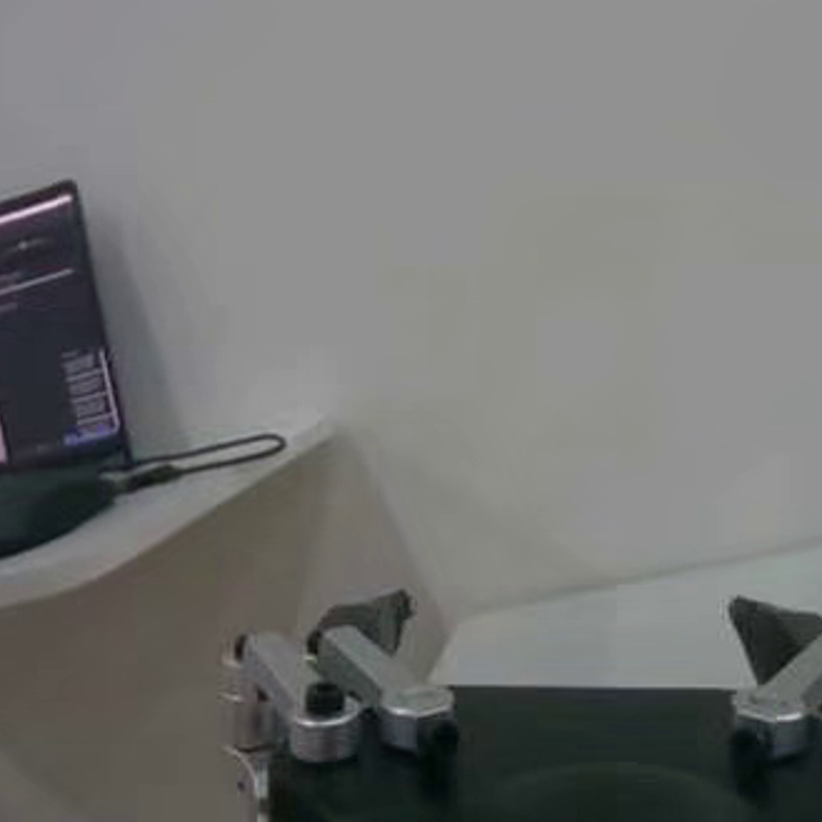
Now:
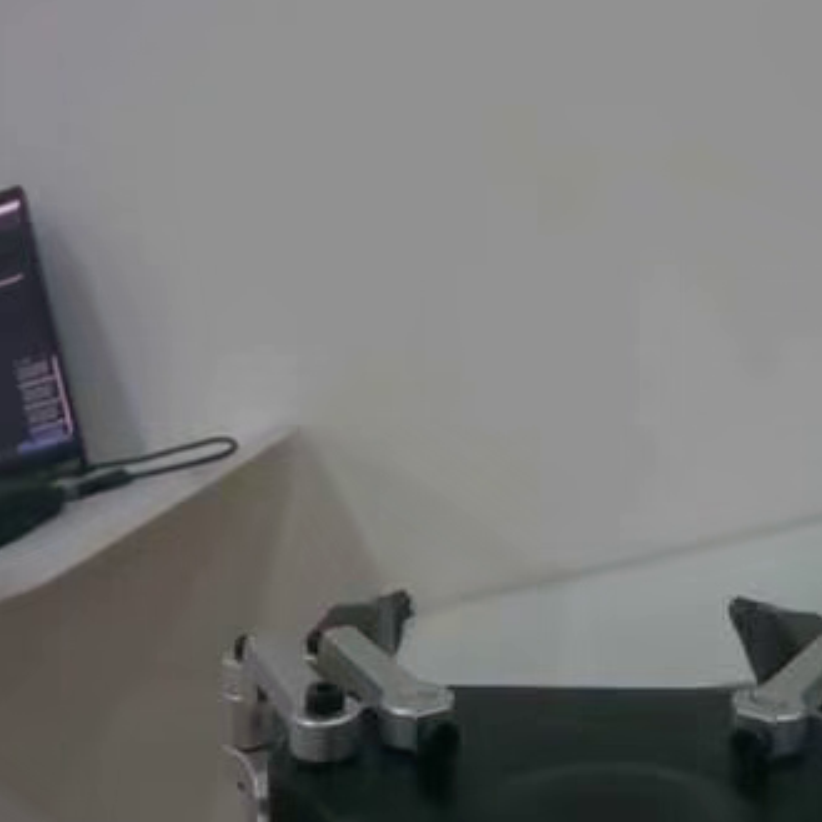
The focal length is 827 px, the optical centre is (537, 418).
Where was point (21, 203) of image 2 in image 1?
[73, 197]
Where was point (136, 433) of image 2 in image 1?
[183, 428]
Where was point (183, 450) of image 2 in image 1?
[230, 447]
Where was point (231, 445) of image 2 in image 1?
[278, 443]
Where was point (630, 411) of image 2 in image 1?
[680, 416]
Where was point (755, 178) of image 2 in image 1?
[814, 181]
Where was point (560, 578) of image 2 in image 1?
[604, 585]
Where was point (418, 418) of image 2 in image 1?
[463, 419]
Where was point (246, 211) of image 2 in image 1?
[295, 207]
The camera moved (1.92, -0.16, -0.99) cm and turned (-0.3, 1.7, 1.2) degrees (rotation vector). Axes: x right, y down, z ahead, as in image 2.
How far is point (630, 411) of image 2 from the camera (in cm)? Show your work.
In image 1: (680, 416)
Lens distortion: small
With the camera's turn undone = (680, 416) rotated by (0.3, -1.7, -1.2) degrees = (655, 409)
Disparity in x = 655 − 630 = 25 px
Pixels from centre = 655 − 537 = 118 px
Depth = (focal length × move right − pixels from centre × move ahead) ÷ disparity = (827 × 1.92 − 118 × (-0.99)) ÷ 25 = (1587.84 − (-116.82)) ÷ 25 = 1704.66 ÷ 25 = 68.2 cm
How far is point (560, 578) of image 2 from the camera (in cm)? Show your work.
In image 1: (604, 585)
Lens distortion: small
With the camera's turn undone = (604, 585) rotated by (0.3, -1.7, -1.2) degrees = (583, 579)
Disparity in x = 583 − 560 = 23 px
Pixels from centre = 583 − 537 = 46 px
Depth = (focal length × move right − pixels from centre × move ahead) ÷ disparity = (827 × 1.92 − 46 × (-0.99)) ÷ 23 = (1587.84 − (-45.54)) ÷ 23 = 1633.38 ÷ 23 = 71.0 cm
